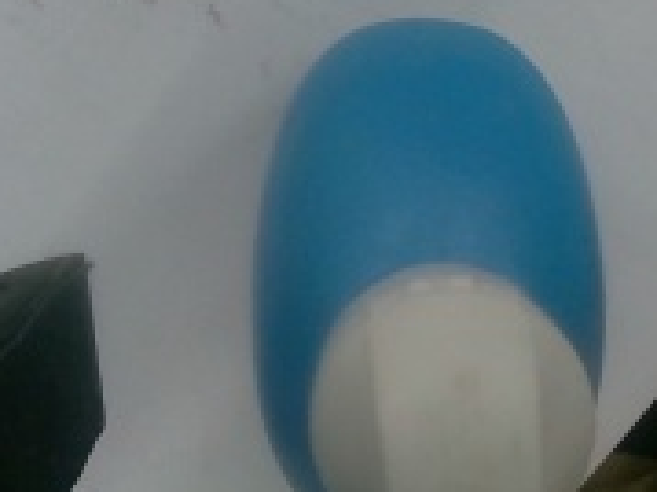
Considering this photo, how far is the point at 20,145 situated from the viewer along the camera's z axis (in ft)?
0.897

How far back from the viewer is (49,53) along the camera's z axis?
0.878 feet

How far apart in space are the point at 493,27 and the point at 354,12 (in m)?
0.047

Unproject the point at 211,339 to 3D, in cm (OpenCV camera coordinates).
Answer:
(-4.2, 3.3, 28.5)

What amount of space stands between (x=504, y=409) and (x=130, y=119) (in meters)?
0.215

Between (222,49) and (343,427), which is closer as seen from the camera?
(343,427)

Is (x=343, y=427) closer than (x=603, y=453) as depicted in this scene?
Yes

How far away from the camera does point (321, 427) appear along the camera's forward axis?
0.308 feet

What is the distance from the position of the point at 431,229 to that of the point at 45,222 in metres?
0.206

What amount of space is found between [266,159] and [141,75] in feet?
0.164

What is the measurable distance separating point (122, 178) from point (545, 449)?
0.216 meters

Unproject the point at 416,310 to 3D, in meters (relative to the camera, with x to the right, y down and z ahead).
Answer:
(0.010, 0.007, 0.092)

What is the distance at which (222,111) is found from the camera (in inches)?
10.64

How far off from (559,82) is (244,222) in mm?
117

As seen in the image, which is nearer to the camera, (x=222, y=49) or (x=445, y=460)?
(x=445, y=460)

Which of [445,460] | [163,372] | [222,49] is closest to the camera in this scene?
[445,460]

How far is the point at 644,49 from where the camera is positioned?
0.865ft

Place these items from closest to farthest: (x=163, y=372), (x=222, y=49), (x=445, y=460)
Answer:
1. (x=445, y=460)
2. (x=222, y=49)
3. (x=163, y=372)

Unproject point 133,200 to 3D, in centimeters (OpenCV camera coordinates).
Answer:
(-6.7, -1.6, 27.6)

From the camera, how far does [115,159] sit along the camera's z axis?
274 millimetres

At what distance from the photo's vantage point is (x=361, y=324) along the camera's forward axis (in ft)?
0.312

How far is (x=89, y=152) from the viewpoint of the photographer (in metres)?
0.274

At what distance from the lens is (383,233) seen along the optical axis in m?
0.106
